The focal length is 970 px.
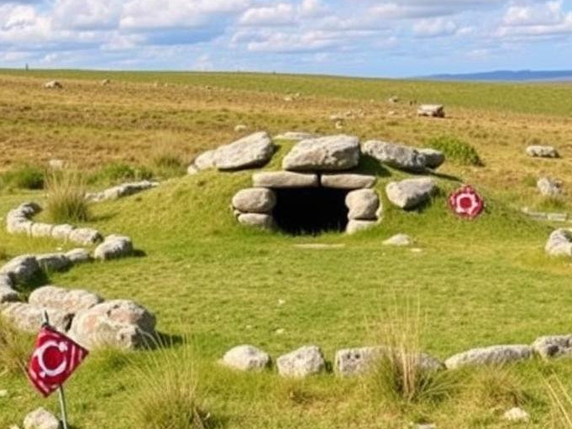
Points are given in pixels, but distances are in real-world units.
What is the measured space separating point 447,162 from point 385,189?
49.2ft

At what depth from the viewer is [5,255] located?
50.2ft

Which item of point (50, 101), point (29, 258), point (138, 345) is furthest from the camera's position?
point (50, 101)

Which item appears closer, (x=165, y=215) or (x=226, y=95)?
(x=165, y=215)

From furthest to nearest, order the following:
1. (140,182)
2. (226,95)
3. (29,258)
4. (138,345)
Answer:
(226,95) > (140,182) > (29,258) > (138,345)

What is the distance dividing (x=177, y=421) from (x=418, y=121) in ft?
149

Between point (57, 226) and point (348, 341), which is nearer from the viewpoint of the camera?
point (348, 341)

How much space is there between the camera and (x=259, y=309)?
11352 mm

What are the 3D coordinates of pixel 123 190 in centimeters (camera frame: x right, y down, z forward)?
(-334, -48, 2014)

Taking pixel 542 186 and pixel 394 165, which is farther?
pixel 542 186

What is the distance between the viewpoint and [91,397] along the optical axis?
830 cm

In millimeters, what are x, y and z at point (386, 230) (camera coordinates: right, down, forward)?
(1692, 268, 16290)

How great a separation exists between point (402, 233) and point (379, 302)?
476 cm

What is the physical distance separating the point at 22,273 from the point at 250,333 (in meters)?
4.13

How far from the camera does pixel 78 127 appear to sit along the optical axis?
143 feet

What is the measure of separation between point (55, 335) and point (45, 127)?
126 ft

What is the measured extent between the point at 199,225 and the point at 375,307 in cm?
611

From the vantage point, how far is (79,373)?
8.87m

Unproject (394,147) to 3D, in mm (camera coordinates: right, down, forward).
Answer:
(2094, -1298, 18765)

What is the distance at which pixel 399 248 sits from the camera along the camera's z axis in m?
15.4

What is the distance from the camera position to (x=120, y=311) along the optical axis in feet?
31.0

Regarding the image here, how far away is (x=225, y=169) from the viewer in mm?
18152

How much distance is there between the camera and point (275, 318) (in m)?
10.9
